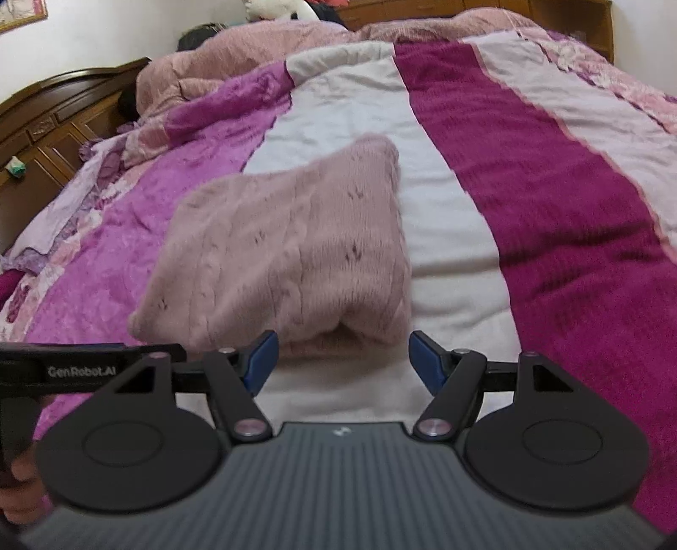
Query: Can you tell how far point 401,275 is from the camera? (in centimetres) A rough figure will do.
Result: approx. 18 centimeters
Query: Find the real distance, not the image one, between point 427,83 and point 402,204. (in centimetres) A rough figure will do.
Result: approx. 43 centimeters
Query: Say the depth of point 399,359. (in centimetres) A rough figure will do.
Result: approx. 18 centimeters
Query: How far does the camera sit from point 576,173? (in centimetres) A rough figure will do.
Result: approx. 24 centimeters
